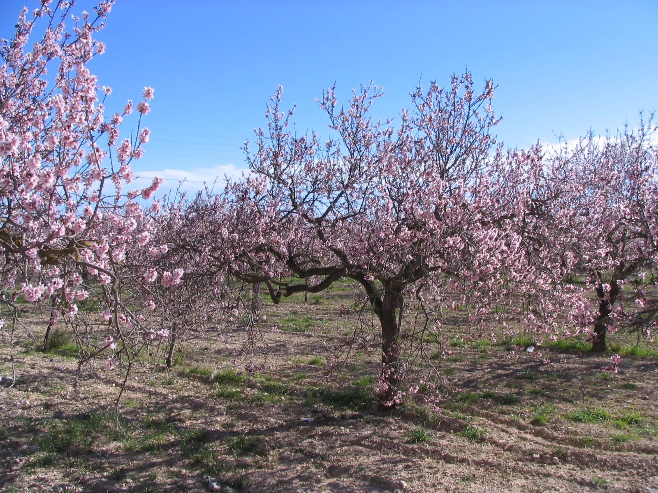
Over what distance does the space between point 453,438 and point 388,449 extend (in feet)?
3.05

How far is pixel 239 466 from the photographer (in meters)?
5.76

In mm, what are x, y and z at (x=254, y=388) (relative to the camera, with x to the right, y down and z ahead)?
(-1370, 2629, 8719)

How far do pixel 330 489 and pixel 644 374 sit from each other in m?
7.06

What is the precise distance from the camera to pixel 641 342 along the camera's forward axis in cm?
1130

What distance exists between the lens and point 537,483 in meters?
5.11

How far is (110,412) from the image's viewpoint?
7.39m

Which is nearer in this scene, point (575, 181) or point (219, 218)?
point (219, 218)

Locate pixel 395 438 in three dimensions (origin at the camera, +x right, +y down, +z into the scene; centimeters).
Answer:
(89, 261, 641)

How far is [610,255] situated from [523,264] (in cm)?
306

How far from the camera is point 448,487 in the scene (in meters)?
5.12

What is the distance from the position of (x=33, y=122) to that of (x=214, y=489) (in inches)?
164

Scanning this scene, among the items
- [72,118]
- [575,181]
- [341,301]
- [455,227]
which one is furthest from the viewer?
[341,301]

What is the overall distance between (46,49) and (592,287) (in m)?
6.83

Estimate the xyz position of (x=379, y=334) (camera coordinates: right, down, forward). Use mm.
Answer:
(757, 1325, 7098)

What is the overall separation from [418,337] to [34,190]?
4669mm

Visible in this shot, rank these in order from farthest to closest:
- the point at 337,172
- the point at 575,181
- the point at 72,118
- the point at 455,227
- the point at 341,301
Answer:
the point at 341,301 → the point at 575,181 → the point at 337,172 → the point at 455,227 → the point at 72,118

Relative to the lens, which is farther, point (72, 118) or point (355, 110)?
point (355, 110)

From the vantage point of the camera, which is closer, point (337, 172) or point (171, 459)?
point (171, 459)

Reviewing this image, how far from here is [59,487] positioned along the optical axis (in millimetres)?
5211

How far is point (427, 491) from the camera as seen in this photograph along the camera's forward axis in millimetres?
5043

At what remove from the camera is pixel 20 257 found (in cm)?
434

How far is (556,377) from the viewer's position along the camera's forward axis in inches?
349
